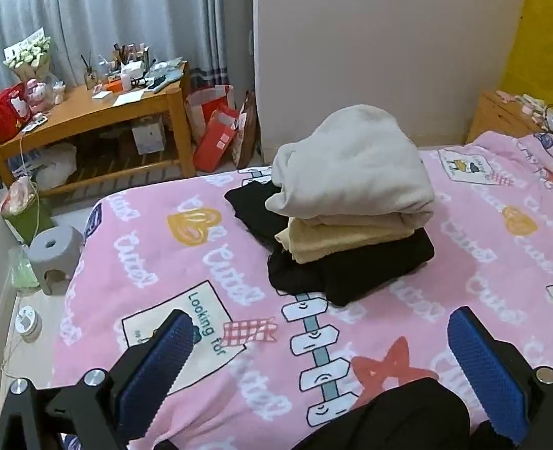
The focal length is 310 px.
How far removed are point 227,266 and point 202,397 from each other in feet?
0.831

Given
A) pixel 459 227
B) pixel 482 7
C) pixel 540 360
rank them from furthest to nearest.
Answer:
pixel 482 7 → pixel 459 227 → pixel 540 360

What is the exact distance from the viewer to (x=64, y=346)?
448mm

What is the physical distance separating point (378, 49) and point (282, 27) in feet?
1.525

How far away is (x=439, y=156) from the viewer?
86.2cm

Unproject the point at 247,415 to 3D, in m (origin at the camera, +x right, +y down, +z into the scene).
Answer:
(-0.051, 0.272, 0.392)

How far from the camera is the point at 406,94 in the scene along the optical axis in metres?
1.438

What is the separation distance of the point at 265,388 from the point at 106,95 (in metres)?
1.322

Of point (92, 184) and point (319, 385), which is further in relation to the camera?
point (92, 184)

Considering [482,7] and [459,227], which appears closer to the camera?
[459,227]

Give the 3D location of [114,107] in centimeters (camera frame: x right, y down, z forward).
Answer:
(-67.9, -47.1, 109.9)

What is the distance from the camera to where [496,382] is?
0.232 ft

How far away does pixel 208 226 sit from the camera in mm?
649

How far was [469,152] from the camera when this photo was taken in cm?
88.5

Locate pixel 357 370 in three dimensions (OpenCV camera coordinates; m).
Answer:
(0.120, 0.226, 0.437)

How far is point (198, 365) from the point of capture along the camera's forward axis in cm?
44.4

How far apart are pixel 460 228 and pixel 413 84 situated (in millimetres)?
1093

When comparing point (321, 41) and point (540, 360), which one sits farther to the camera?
point (321, 41)

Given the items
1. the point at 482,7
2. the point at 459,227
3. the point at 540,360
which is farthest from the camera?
the point at 482,7

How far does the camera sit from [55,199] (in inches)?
52.57

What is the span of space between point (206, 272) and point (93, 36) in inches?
59.53

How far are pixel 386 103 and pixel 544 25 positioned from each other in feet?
3.650

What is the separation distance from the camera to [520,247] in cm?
59.4
